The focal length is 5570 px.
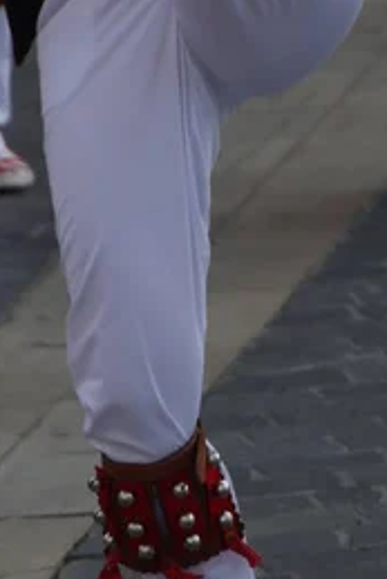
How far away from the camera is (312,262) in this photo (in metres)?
12.7

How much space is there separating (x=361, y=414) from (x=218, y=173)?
3556 millimetres

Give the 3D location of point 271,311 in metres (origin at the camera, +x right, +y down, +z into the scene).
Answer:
(0.17, 0.05, 12.03)

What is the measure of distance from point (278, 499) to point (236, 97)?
8.43 feet

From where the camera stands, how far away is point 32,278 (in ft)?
41.8

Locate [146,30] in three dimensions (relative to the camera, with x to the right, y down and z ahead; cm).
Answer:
(-6, -33, 715)

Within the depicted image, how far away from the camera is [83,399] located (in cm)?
737

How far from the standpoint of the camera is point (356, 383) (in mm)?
11067

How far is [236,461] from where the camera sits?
407 inches

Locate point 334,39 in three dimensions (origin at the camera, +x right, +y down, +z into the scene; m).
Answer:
(0.19, -0.33, 7.37)

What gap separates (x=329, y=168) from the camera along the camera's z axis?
14120 mm

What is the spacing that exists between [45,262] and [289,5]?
230 inches

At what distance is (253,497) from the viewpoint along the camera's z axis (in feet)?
32.6

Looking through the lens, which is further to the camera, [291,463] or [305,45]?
[291,463]

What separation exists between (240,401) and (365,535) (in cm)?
151

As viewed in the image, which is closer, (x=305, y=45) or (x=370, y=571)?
(x=305, y=45)

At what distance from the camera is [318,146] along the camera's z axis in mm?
14533

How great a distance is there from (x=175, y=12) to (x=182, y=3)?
8 centimetres

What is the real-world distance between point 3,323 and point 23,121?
3217 millimetres

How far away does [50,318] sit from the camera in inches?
480
